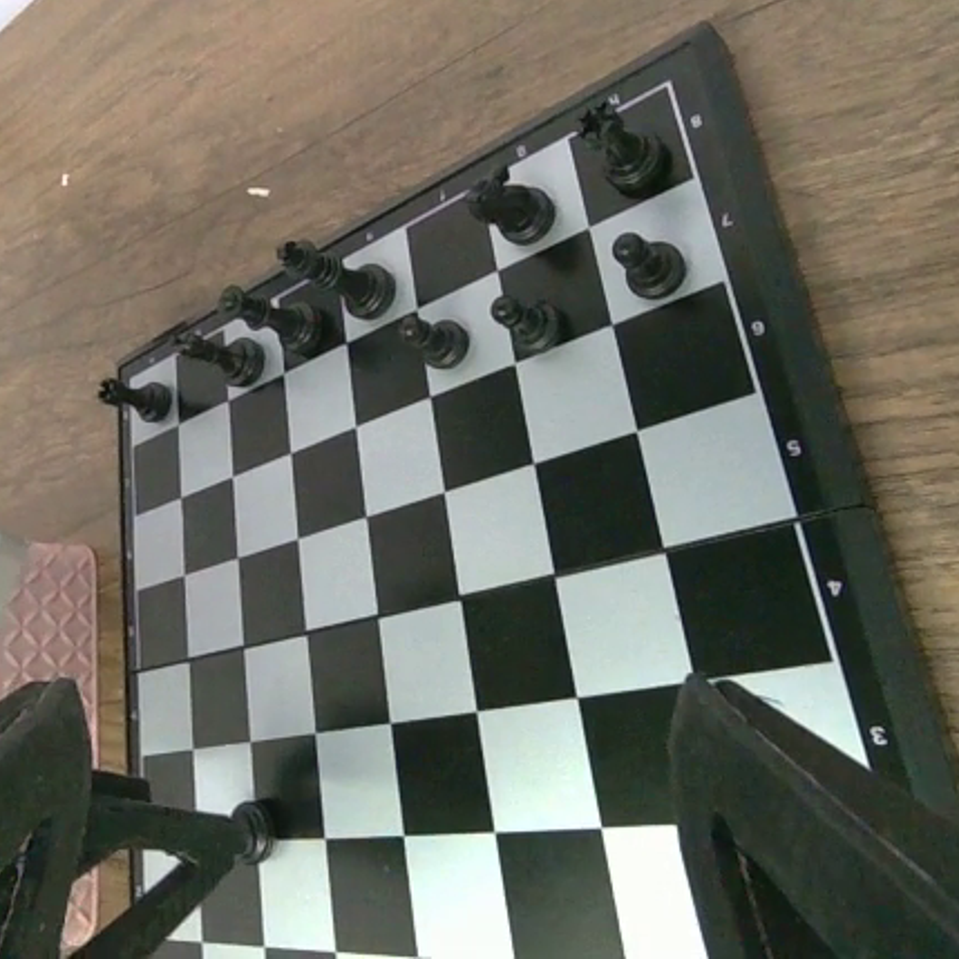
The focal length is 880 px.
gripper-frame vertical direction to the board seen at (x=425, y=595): down
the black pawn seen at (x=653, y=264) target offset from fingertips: 72 millimetres right, 12 millimetres up and 154 millimetres forward
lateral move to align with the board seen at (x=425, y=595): 15 millimetres right
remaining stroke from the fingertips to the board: 147 millimetres
